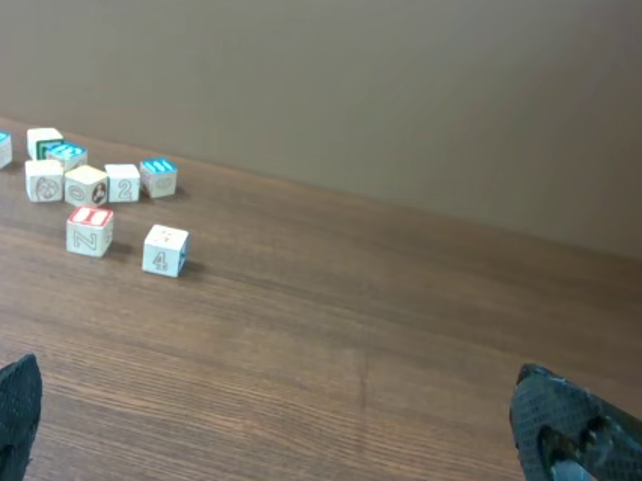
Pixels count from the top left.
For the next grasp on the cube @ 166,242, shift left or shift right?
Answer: left
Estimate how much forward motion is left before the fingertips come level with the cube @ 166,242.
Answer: around 278 millimetres
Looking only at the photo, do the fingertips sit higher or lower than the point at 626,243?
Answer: lower
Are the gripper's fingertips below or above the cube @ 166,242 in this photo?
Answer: below
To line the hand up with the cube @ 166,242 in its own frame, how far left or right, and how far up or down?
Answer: 92 millimetres to the left, then 119 millimetres down
